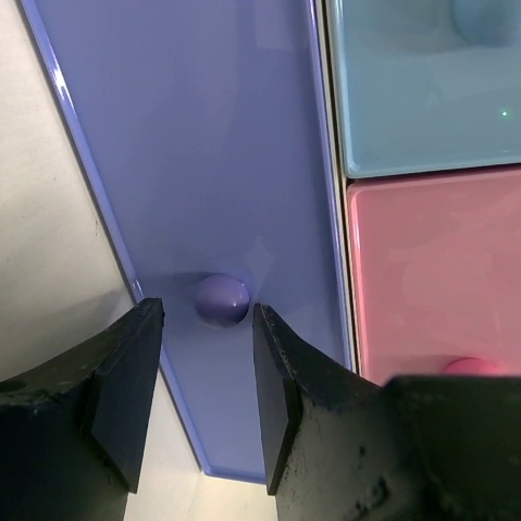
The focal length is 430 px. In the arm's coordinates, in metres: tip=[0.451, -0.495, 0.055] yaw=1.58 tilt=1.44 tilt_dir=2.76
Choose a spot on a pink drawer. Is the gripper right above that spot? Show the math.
Pink drawer: at (461, 271)
Spot straight below the gripper: (204, 311)
Offset right in the picture ≈ -0.004 m
Offset up in the picture ≈ 0.007 m
Picture right, in the arm's axes = (cos(yaw), sin(yaw)) = (cos(1.58), sin(1.58)) = (-0.009, 1.000)
Picture up, in the arm's axes = (-sin(yaw), cos(yaw)) = (-1.000, -0.009)
Move = offset right · picture right + offset up · picture up = -0.004 · (-0.009, 1.000) + 0.007 · (-1.000, -0.009) = (-0.007, -0.004) m
New position = tip + move = (0.451, -0.495) + (-0.007, -0.004) = (0.444, -0.499) m
Distance to move = √((-0.007)² + (-0.004)²) = 0.008 m
Lined up (within 0.02 m)? 0.008 < 0.02, so yes
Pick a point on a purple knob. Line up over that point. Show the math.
Purple knob: at (222, 298)
Spot straight below the gripper: (204, 311)
Offset right in the picture ≈ -0.016 m (as if seen from straight overhead; perspective puts the point's pixel right of the landing spot)
Offset up in the picture ≈ 0.001 m
Picture right, in the arm's axes = (cos(yaw), sin(yaw)) = (cos(1.58), sin(1.58)) = (-0.009, 1.000)
Picture up, in the arm's axes = (-sin(yaw), cos(yaw)) = (-1.000, -0.009)
Move = offset right · picture right + offset up · picture up = -0.016 · (-0.009, 1.000) + 0.001 · (-1.000, -0.009) = (-0.001, -0.016) m
New position = tip + move = (0.451, -0.495) + (-0.001, -0.016) = (0.450, -0.511) m
Distance to move = √((-0.001)² + (-0.016)²) = 0.016 m
Lined up before the move (within 0.02 m)? 0.016 < 0.02, so yes
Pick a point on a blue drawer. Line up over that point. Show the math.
Blue drawer: at (439, 97)
Spot straight below the gripper: (204, 311)
Offset right in the picture ≈ -0.039 m (as if seen from straight overhead; perspective puts the point's pixel right of the landing spot)
Offset up in the picture ≈ 0.041 m
Picture right, in the arm's axes = (cos(yaw), sin(yaw)) = (cos(1.58), sin(1.58)) = (-0.009, 1.000)
Picture up, in the arm's axes = (-sin(yaw), cos(yaw)) = (-1.000, -0.009)
Move = offset right · picture right + offset up · picture up = -0.039 · (-0.009, 1.000) + 0.041 · (-1.000, -0.009) = (-0.041, -0.039) m
New position = tip + move = (0.451, -0.495) + (-0.041, -0.039) = (0.410, -0.534) m
Distance to move = √((-0.041)² + (-0.039)²) = 0.057 m
Lined up before the move (within 0.02 m)? 0.057 ≥ 0.02, so no
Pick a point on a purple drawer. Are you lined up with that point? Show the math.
Purple drawer: at (200, 140)
Spot straight below the gripper: (204, 311)
Offset right in the picture ≈ -0.045 m
Offset up in the picture ≈ 0.038 m
Picture right, in the arm's axes = (cos(yaw), sin(yaw)) = (cos(1.58), sin(1.58)) = (-0.009, 1.000)
Picture up, in the arm's axes = (-sin(yaw), cos(yaw)) = (-1.000, -0.009)
Move = offset right · picture right + offset up · picture up = -0.045 · (-0.009, 1.000) + 0.038 · (-1.000, -0.009) = (-0.038, -0.045) m
New position = tip + move = (0.451, -0.495) + (-0.038, -0.045) = (0.413, -0.540) m
Distance to move = √((-0.038)² + (-0.045)²) = 0.059 m
Lined up (within 0.02 m)? 0.059 ≥ 0.02, so no
